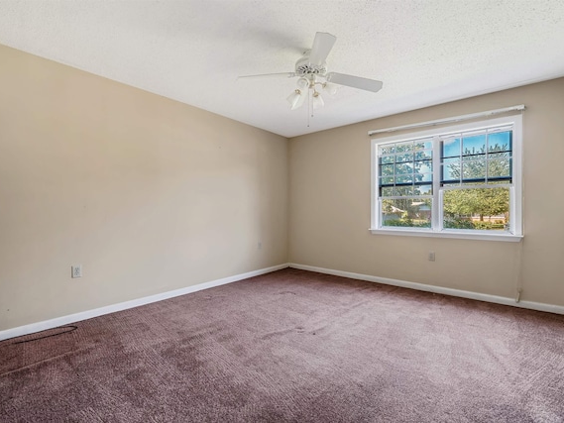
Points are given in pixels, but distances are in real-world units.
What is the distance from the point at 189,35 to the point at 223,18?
14.5 inches

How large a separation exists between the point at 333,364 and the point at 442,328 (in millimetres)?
1261

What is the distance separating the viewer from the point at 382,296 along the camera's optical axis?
3.49 m

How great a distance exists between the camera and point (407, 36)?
2183mm

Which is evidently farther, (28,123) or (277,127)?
(277,127)

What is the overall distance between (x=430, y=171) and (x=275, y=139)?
2622mm

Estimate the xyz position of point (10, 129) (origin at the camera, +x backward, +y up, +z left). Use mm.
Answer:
(-2437, 714, 2351)

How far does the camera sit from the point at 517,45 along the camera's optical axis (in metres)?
2.28

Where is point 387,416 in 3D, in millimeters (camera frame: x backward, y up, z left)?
(-1477, -1102, -566)

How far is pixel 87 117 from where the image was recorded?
286 cm

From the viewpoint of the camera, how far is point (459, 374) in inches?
72.2

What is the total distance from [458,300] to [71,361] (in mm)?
3877

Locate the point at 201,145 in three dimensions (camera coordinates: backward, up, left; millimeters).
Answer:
(-3853, 922, 1108)

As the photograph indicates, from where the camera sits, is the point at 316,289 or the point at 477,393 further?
the point at 316,289

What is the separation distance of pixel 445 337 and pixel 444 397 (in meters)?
0.89

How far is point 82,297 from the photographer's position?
2815 mm

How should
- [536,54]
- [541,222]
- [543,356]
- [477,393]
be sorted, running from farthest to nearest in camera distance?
[541,222] → [536,54] → [543,356] → [477,393]

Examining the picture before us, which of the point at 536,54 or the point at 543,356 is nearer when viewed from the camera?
the point at 543,356

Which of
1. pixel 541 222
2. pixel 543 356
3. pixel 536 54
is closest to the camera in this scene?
pixel 543 356

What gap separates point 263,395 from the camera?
1657mm

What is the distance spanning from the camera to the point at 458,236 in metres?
3.46

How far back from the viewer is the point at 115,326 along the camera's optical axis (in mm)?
2647

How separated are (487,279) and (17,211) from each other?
193 inches
